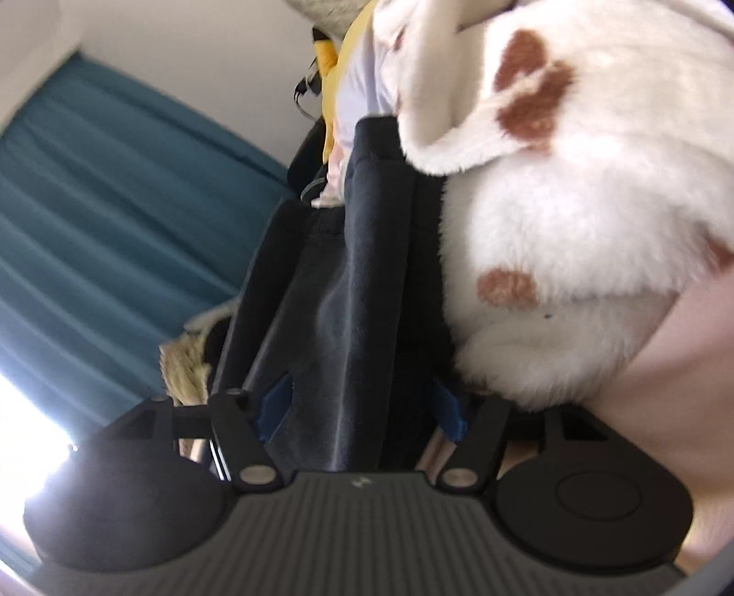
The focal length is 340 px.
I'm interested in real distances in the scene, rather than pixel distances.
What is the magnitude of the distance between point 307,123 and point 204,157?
22.60 inches

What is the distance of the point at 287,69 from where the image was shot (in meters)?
1.07

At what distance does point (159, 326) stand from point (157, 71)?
1.28 meters

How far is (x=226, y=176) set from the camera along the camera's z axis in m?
1.54

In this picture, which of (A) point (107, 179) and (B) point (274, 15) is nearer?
(B) point (274, 15)

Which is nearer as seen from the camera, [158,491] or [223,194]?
[158,491]

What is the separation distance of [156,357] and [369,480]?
1537mm

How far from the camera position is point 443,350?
0.11m

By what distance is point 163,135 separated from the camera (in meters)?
1.38

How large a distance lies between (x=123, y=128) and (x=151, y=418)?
188.1 cm

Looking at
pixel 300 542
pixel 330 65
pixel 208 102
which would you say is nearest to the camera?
pixel 300 542

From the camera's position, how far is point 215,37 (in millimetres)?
974

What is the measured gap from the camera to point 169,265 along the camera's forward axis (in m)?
1.36

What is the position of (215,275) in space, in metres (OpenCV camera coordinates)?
(-0.656, -0.093, 1.447)

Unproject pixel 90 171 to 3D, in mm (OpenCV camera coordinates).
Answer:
(-1303, -600, 1180)

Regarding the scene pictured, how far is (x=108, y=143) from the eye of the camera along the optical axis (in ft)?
4.02

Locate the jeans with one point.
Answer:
[349, 275]

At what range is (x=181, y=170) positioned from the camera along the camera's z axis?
1422mm
